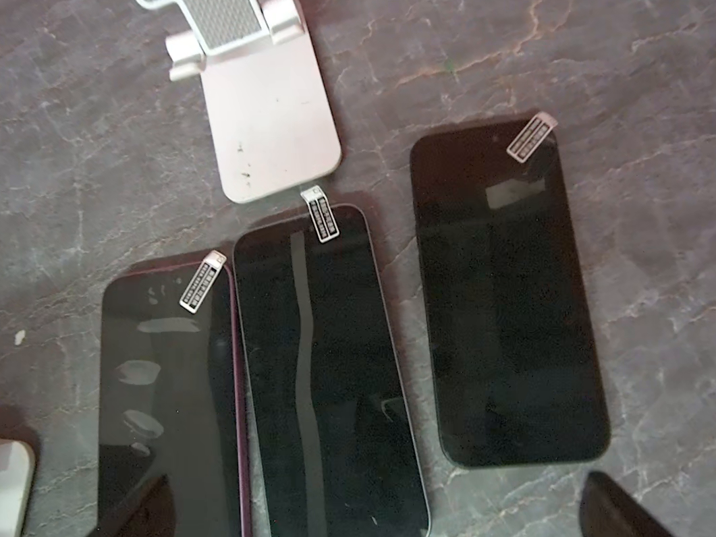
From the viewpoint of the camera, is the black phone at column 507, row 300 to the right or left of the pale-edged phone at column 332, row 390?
right
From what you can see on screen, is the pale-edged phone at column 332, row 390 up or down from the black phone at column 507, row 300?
down
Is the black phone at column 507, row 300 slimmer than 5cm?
No.
